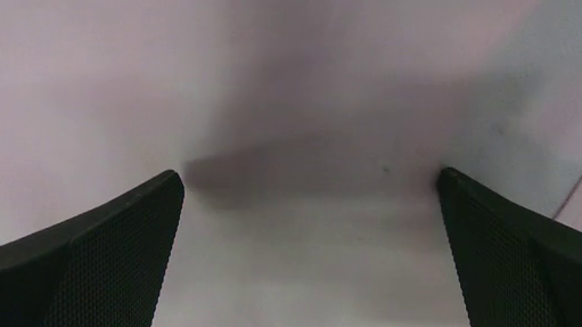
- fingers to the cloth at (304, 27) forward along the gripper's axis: 3.4 centimeters
